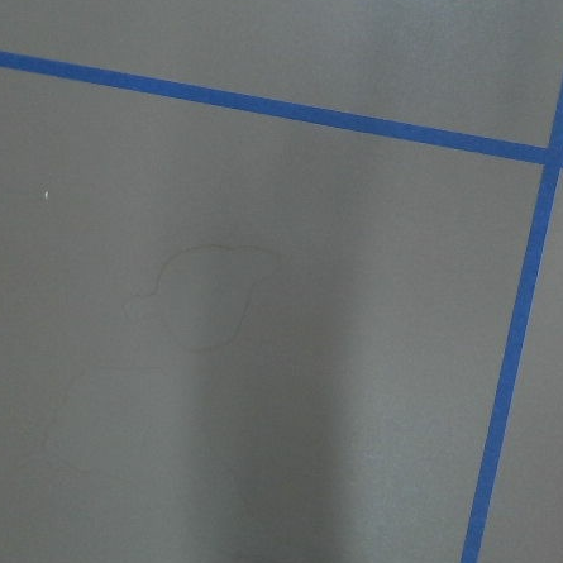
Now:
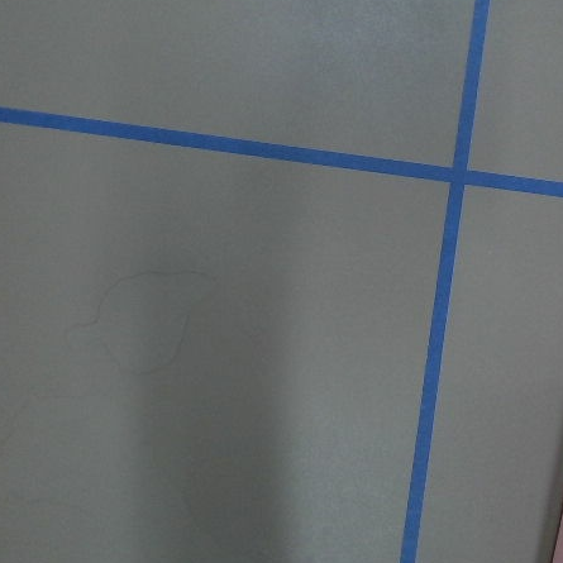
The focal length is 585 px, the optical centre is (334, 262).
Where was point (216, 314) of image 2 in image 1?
[279, 294]
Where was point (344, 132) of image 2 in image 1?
[429, 103]
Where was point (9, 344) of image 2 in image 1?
[67, 311]
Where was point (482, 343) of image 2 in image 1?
out of view
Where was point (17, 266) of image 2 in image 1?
[77, 231]
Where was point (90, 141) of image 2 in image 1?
[156, 102]
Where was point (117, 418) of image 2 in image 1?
[172, 394]
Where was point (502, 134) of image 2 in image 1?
out of view
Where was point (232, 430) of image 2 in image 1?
[289, 417]
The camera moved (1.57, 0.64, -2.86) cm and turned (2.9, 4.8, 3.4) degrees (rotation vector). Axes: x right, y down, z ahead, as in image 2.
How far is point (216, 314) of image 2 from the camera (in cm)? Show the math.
Match in image 1: (279, 294)
Lens distortion: small
Corrected for the turn = (279, 294) rotated by (-2.9, -4.8, -3.4) degrees = (232, 329)
Parallax in x = 232 - 216 = 16 px
Pixels from centre = 232 - 334 = -102 px
Depth = (focal length · move right - pixels from centre · move ahead) / parallax = (585 · 1.57 - (-102) · (-2.86)) / 16 = (918.45 - 291.72) / 16 = 626.73 / 16 = 39.2 cm
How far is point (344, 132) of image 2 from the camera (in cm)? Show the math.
Match in image 1: (429, 103)
Lens distortion: small
Corrected for the turn = (429, 103) rotated by (-2.9, -4.8, -3.4) degrees = (370, 132)
Parallax in x = 370 - 344 = 26 px
Pixels from centre = 370 - 334 = 36 px
Depth = (focal length · move right - pixels from centre · move ahead) / parallax = (585 · 1.57 - 36 · (-2.86)) / 26 = (918.45 - (-102.96)) / 26 = 1021.41 / 26 = 39.3 cm
